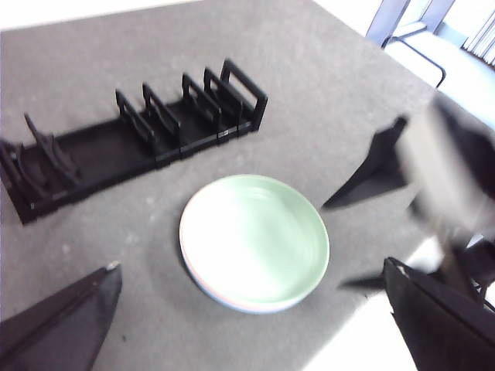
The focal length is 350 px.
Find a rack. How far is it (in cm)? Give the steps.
Position in the image: (139, 139)
Edge pixels: (115, 91), (148, 171)
Size in the image = sqrt((148 - 115)^2 + (171 - 91)^2) = 87 px
True size ≈ 13.4 cm
Distance from the camera = focal length * true size / size in the image = 350 * 13.4 / 87 = 53.9 cm
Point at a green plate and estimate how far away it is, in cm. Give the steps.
Position in the image: (254, 239)
Edge pixels: (179, 244), (329, 244)
Size in the image = 329 - 179 = 150 px
True size ≈ 21.4 cm
Distance from the camera = focal length * true size / size in the image = 350 * 21.4 / 150 = 49.9 cm
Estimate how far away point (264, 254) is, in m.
0.502
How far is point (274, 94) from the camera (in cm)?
75.0
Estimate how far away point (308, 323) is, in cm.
45.8
